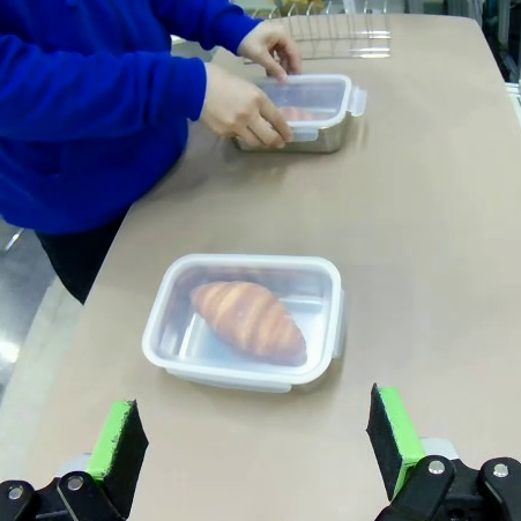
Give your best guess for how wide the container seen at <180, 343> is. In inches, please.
5.3 in
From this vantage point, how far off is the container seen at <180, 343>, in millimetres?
455 mm
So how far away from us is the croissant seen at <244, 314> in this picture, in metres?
0.421 m
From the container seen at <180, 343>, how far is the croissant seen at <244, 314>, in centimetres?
8.6 cm
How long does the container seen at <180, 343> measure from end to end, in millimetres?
193 mm
